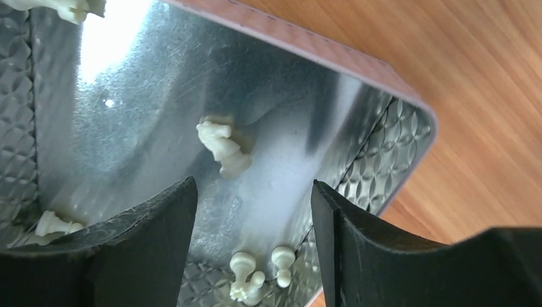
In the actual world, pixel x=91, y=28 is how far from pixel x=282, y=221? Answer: 5.8 inches
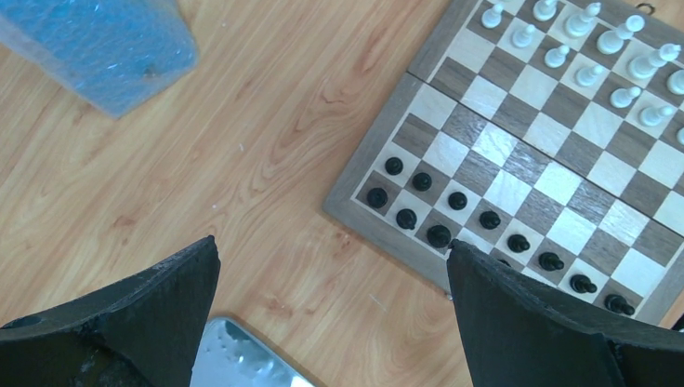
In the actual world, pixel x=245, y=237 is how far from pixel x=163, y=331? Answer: 11.7 inches
